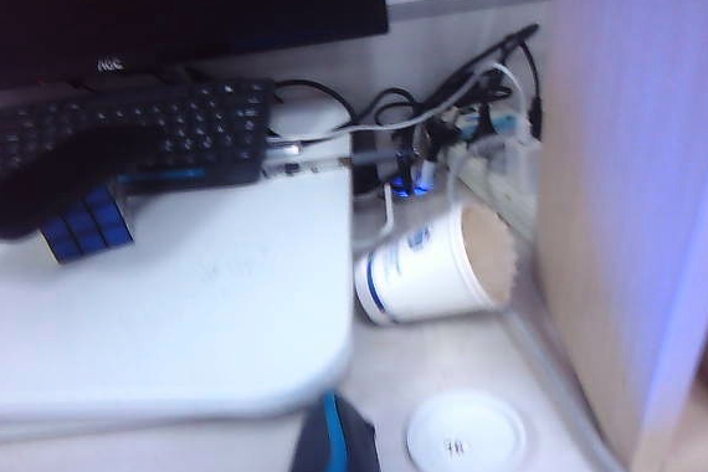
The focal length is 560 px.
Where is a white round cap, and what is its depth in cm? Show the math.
Position in the image: (467, 439)
Edge pixels: (405, 439), (528, 439)
Apparent span = 528 - 405 = 123 px
Real span ≈ 7.3 cm
Depth = focal length * real span / apparent span = 560 * 7.3 / 123 = 33.2 cm
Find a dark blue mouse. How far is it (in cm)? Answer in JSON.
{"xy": [331, 471], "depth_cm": 27.3}
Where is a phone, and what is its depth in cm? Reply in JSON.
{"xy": [51, 180], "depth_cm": 41.2}
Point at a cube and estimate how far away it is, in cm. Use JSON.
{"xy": [92, 225], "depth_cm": 43.6}
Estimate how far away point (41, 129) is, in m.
0.56
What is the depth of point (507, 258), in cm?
40.1
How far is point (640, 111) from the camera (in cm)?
24.6
